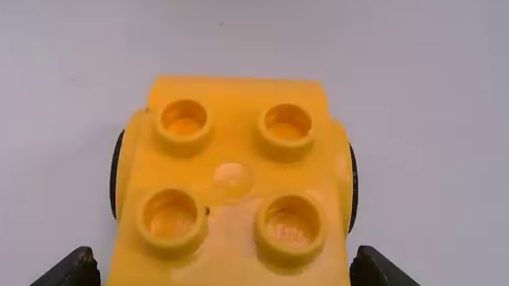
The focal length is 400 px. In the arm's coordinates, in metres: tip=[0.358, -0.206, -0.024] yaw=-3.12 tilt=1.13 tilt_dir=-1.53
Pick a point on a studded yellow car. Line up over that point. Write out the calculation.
Studded yellow car: at (233, 226)
Going straight down, the gripper lands at: (218, 271)
Offset right in the picture ≈ 0.005 m
Offset up in the picture ≈ -0.007 m, ignoring height (the point only appears above the landing spot because of the viewpoint)
Picture right, in the arm's axes = (cos(yaw), sin(yaw)) = (cos(-3.12), sin(-3.12)) = (-1.000, -0.022)
Picture up, in the arm's axes = (-sin(yaw), cos(yaw)) = (0.022, -1.000)
Move = offset right × picture right + offset up × picture up = 0.005 × (-1.000, -0.022) + (-0.007) × (0.022, -1.000) = (-0.005, 0.007) m
New position = tip + move = (0.358, -0.206) + (-0.005, 0.007) = (0.353, -0.199) m
Distance to move = √((-0.005)² + 0.007²) = 0.009 m
Already lined up (within 0.02 m)? 0.009 < 0.02, so yes
